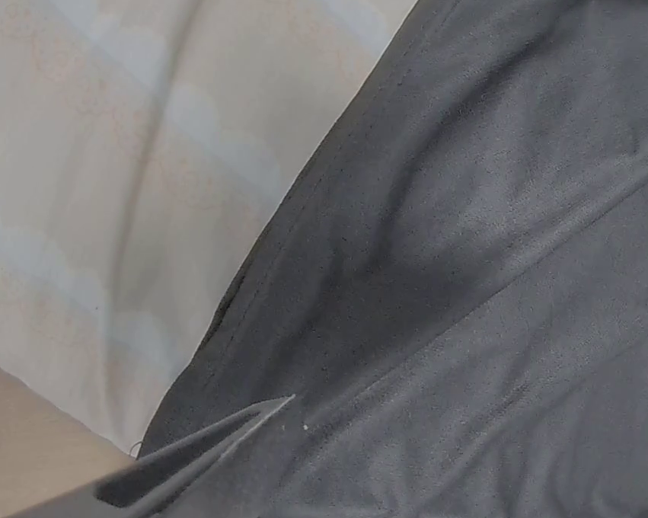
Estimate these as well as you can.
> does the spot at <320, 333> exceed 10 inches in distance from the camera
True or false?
False.
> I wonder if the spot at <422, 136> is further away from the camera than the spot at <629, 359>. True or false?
False.
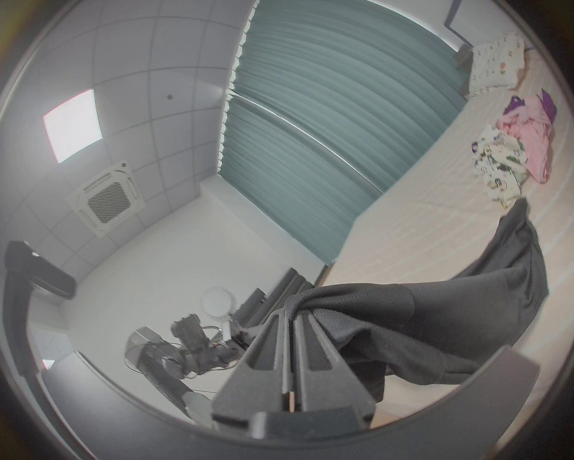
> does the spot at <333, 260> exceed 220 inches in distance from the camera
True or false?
False.
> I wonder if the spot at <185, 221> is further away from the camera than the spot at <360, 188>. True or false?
True.
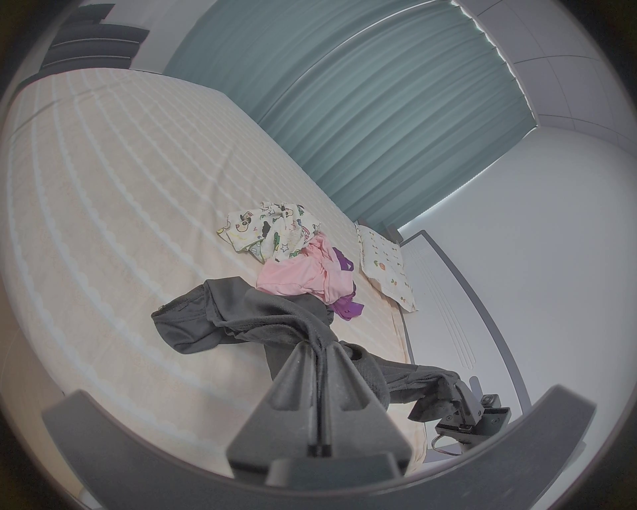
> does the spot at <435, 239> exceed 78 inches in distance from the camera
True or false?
False.
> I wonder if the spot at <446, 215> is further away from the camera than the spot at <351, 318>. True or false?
True.
